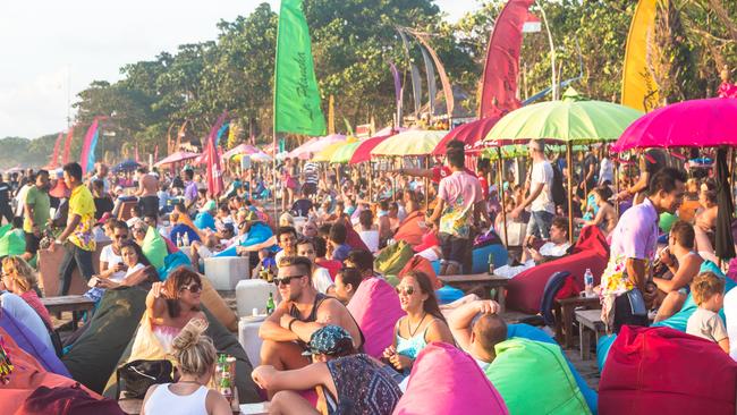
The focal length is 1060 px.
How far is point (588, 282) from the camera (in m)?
9.42
